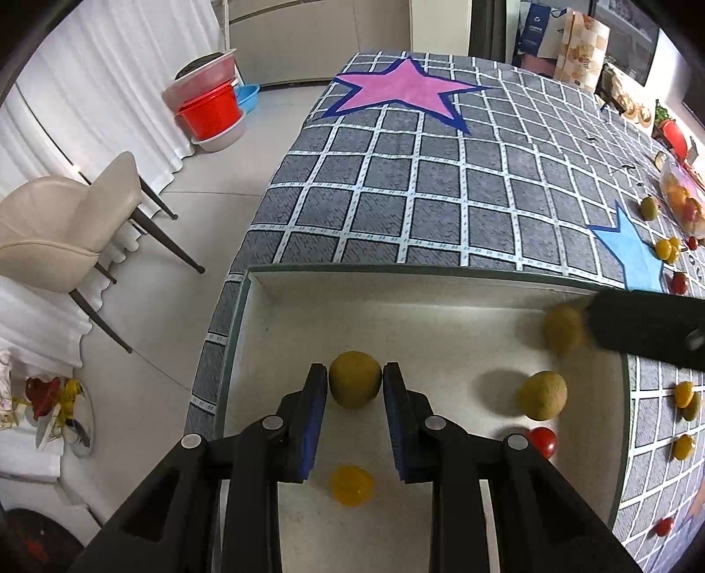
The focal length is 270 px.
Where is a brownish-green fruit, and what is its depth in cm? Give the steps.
Position in the image: (356, 373)
Edges: (355, 351), (355, 408)
Size in pixels = 408 − 351 = 57 px
Actual size ≈ 2.6 cm
Depth = focal length × actual size ÷ size in pixels = 270 × 2.6 ÷ 57 = 12.3 cm
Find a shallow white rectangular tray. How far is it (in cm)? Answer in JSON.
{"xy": [463, 337], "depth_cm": 13.9}
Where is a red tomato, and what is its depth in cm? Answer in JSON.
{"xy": [544, 440], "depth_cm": 9.6}
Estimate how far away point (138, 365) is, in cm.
75.0
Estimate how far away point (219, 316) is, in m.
0.162
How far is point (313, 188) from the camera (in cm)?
19.3
